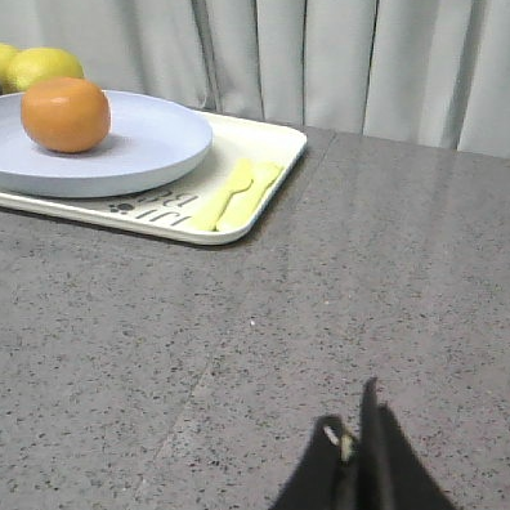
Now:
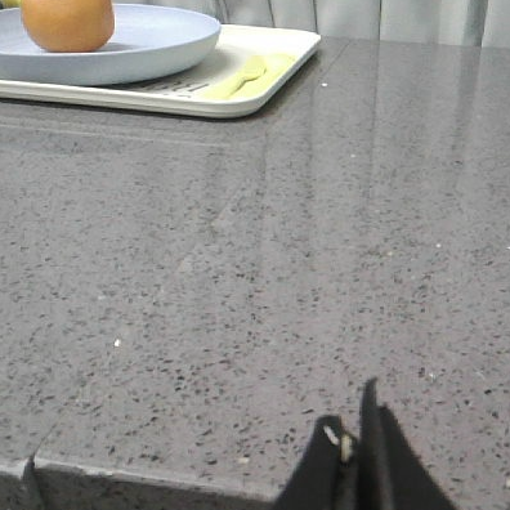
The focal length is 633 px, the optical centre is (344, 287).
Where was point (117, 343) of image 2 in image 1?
out of view
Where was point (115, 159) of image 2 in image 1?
[106, 298]
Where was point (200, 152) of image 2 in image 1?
[186, 292]
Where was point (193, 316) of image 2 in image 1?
out of view
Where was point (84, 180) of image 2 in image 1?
[77, 328]
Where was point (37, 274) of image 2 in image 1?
[33, 457]
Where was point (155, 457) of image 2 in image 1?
out of view
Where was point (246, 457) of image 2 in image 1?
out of view
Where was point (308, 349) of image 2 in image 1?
out of view
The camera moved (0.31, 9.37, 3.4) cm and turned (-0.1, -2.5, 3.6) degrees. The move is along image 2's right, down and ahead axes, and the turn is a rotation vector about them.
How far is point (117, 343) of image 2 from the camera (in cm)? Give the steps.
Match in image 1: out of view, so can't triangulate
Depth ~ 23.5 cm
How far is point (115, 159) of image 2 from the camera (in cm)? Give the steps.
Match in image 1: (106, 298)
Lens distortion: small
With the camera's turn undone = (106, 298) rotated by (0.1, 2.5, -3.6) degrees = (138, 311)
Parallax in y = 311 - 159 = 152 px
Pixels from centre = 311 - 287 = 24 px
Depth = (focal length * move down - pixels from centre * move ahead) / parallax = (633 * 9.37 - 24 * 3.4) / 152 = (5931.21 - 81.6) / 152 = 5849.61 / 152 = 38.5 cm
